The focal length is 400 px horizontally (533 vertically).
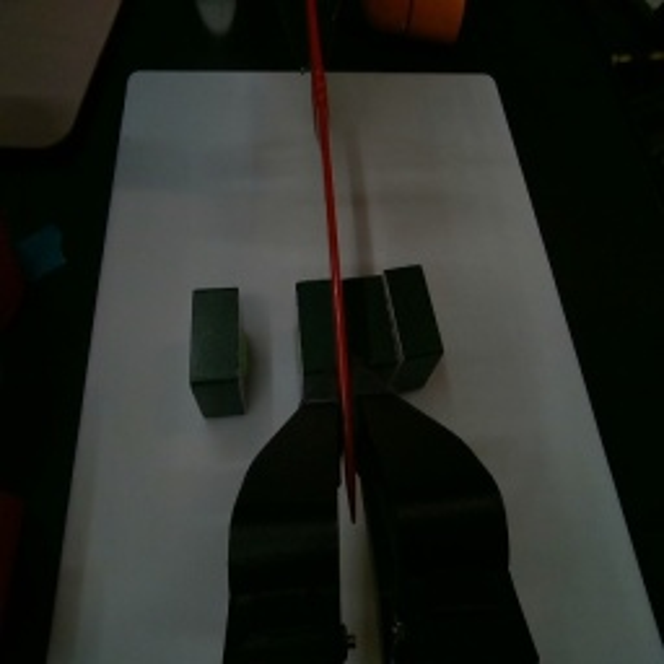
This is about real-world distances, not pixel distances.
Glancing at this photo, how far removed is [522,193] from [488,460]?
0.469ft

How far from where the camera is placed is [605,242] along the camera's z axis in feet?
0.845

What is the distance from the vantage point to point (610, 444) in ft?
0.691

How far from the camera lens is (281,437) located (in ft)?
0.317

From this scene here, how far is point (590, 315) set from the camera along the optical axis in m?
0.238

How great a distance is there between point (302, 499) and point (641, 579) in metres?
0.199

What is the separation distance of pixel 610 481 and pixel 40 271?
1.035 feet

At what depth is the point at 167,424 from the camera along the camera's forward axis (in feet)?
0.641

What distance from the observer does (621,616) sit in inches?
7.09

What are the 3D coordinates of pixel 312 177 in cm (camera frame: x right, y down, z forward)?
(-1.3, -7.6, 25.5)

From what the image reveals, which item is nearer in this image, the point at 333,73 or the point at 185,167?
the point at 185,167

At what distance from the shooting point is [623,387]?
0.223 m

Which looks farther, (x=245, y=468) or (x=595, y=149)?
(x=595, y=149)

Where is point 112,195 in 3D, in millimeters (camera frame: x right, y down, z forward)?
(-132, -64, 238)

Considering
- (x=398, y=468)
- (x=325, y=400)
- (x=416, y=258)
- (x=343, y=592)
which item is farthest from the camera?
(x=416, y=258)

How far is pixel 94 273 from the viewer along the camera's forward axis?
221mm

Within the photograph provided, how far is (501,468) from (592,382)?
0.072m
